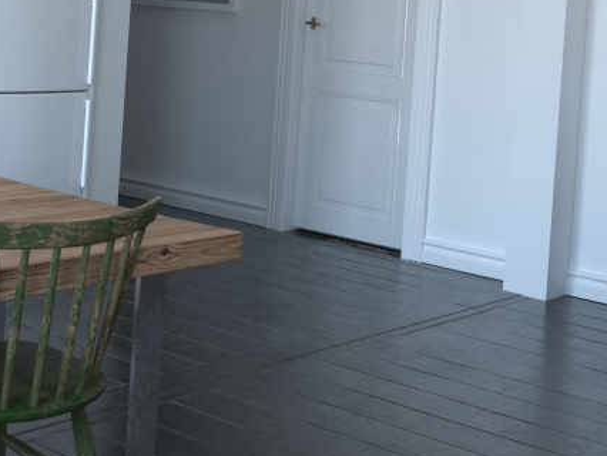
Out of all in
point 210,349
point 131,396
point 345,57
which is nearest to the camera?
point 131,396

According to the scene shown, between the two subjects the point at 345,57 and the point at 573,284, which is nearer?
the point at 573,284

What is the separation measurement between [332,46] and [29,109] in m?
2.04

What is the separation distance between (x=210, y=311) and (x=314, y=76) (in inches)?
77.7

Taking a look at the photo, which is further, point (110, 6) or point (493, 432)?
point (110, 6)

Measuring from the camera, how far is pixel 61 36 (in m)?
5.09

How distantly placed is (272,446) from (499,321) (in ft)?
5.81

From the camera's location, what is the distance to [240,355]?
4544 millimetres

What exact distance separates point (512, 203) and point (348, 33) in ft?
4.67

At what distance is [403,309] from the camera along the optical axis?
5313 mm

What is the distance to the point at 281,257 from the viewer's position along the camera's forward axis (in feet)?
20.3

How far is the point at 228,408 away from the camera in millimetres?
3997

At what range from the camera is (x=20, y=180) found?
507cm

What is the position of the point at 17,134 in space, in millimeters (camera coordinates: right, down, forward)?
(-1122, -371, 5019)

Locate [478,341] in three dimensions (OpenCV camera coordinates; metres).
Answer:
(0.67, 0.43, 4.90)

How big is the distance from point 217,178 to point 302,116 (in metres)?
0.70

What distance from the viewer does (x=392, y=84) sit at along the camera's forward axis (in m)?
6.35

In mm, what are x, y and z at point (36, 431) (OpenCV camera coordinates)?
(-745, 556, 3722)

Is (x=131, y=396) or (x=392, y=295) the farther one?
(x=392, y=295)

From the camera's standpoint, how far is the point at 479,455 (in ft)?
12.2

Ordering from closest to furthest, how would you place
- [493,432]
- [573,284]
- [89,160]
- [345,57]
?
[493,432] → [89,160] → [573,284] → [345,57]

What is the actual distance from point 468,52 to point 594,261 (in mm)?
1158

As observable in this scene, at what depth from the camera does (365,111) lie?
648 centimetres
